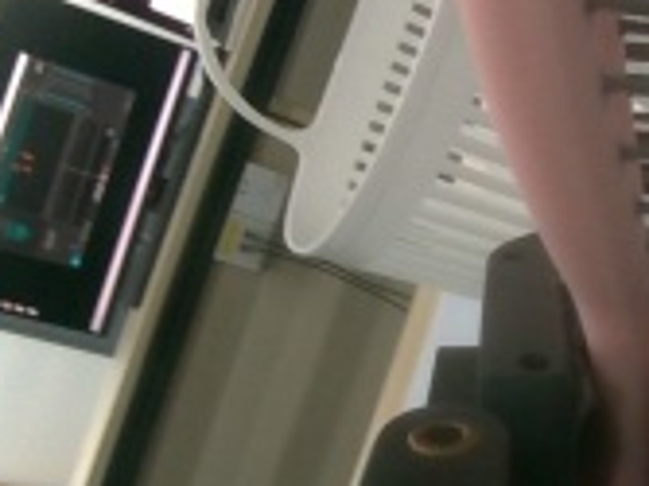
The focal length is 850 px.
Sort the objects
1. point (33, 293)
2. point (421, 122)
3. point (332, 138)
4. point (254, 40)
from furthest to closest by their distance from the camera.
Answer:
point (33, 293) > point (254, 40) > point (332, 138) > point (421, 122)

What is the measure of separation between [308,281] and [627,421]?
4.668 ft

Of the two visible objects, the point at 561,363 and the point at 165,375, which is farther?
the point at 165,375

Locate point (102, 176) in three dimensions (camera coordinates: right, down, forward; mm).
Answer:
(-415, -129, 1790)

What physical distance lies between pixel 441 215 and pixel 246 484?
1.35 m

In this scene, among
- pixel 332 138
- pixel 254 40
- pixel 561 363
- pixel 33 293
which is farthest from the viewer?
pixel 33 293

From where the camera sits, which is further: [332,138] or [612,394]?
[332,138]

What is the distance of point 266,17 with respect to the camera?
1457mm

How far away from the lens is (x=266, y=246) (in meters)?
1.47

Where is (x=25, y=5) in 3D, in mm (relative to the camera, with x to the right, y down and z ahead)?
(-536, -440, 1733)

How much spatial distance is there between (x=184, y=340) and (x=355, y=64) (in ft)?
3.92

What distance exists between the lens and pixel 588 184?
6.9 centimetres

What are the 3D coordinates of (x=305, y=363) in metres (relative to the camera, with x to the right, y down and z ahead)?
(-0.027, 0.210, 1.516)

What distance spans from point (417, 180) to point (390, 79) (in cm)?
10.3

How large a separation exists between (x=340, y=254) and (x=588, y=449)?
0.598ft

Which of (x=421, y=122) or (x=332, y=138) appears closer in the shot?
(x=421, y=122)

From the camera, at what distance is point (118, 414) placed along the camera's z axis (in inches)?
56.61

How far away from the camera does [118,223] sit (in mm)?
1806

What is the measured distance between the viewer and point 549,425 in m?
0.07

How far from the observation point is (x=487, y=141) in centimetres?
22.9

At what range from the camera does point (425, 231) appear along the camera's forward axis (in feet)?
0.81

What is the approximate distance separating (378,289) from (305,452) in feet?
1.03

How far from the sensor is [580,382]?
78mm
